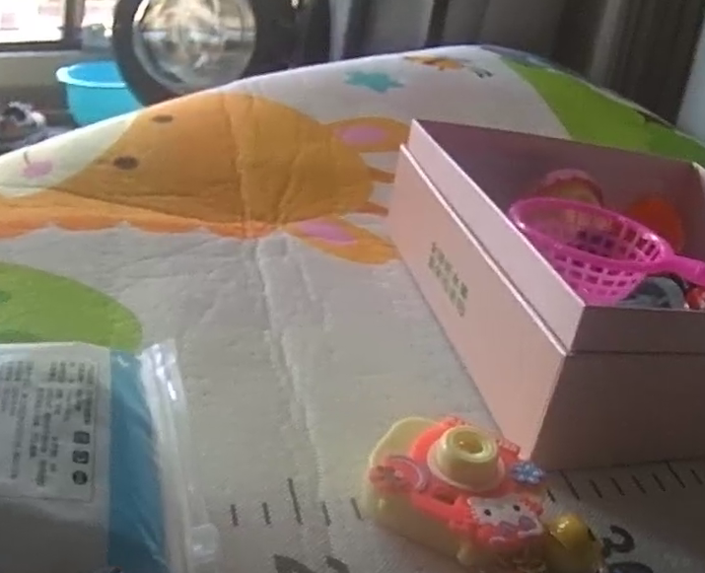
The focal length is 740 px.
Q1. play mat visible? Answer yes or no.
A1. yes

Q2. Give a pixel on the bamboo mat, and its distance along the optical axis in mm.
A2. not visible

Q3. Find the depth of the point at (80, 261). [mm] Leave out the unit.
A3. 327

